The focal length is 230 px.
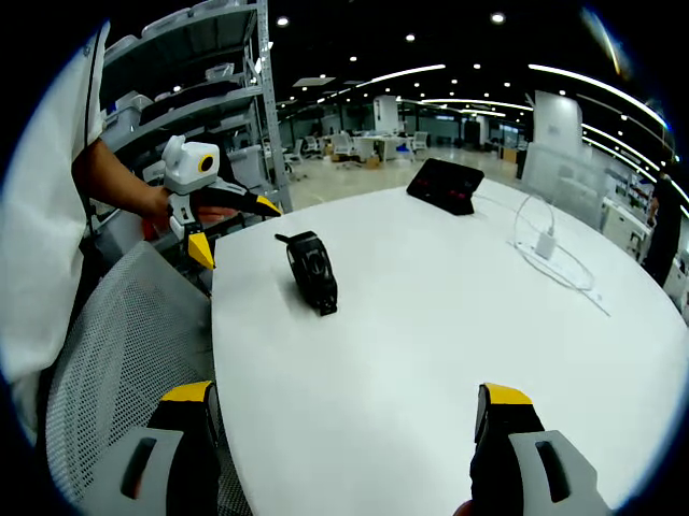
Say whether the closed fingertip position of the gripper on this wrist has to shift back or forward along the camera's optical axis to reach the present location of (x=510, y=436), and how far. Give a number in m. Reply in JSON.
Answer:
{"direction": "back", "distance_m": 0.074}

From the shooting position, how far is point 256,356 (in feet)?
0.793

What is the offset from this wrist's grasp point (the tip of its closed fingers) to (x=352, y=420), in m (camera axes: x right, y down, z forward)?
(0.001, 0.071, 0.051)

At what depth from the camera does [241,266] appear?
0.407m

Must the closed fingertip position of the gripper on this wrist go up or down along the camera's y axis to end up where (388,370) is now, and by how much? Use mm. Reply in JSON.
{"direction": "down", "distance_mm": 37}

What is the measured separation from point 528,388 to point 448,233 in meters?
0.342

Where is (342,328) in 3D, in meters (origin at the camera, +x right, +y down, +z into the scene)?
(-0.005, 0.065, 0.269)

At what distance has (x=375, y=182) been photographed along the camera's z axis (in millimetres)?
3146

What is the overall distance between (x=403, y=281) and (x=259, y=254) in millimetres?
285

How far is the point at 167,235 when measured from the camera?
2.734ft

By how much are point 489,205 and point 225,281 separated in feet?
2.319

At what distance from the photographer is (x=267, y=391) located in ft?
0.668

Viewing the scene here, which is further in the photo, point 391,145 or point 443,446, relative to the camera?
point 391,145

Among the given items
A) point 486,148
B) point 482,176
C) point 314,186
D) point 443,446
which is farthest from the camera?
point 486,148

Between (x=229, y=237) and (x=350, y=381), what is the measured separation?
1.608 feet

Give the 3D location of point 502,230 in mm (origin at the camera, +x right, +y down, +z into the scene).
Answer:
(364, -104, 439)

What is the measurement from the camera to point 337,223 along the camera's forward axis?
1.689ft

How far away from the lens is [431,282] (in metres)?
0.321

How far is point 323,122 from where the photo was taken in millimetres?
4969

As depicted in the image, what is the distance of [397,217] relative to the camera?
0.511 meters

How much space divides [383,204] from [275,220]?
0.294 metres

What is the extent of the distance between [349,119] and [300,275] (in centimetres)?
623.2

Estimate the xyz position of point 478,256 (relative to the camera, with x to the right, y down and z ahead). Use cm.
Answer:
(23.8, -3.3, 36.5)

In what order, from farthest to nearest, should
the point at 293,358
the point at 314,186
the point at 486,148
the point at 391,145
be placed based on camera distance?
the point at 486,148 > the point at 391,145 > the point at 314,186 > the point at 293,358

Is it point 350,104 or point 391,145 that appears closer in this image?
point 391,145

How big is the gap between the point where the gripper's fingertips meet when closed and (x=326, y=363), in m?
0.113

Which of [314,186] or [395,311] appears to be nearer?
[395,311]
